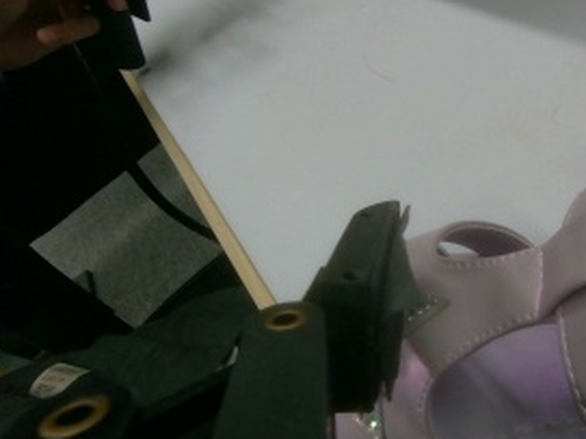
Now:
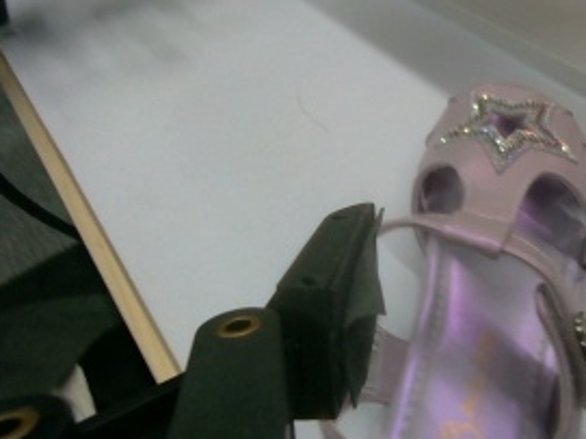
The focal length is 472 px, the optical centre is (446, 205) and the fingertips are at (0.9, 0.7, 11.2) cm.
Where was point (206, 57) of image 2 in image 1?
[287, 46]
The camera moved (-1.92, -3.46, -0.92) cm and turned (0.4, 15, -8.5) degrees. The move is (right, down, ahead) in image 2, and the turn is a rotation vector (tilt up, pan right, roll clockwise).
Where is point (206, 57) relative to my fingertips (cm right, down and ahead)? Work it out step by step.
In image 1: (287, 46)
Lens distortion: small
Corrected for the turn = (287, 46) rotated by (-0.4, -15, 8.5) degrees = (164, -5)
Parallax in y = -5 − 57 = -62 px
Pixels from centre = -5 − 205 = -210 px
Depth = (focal length × move down − pixels from centre × move ahead) / parallax = (472 × (-3.46) − (-210) × (-0.92)) / (-62) = (-1633.12 − 193.2) / (-62) = -1826.32 / (-62) = 29.5 cm
Right of the camera ≈ -15.2 cm
Down from the camera ≈ -9.3 cm
Offset = (right, down, depth) − fingertips = (-15.2, -9.3, 29.5) − (0.9, 0.7, 11.2) = (-16.1, -10.0, 18.3) cm
Would the fingertips close on that exact spot? no
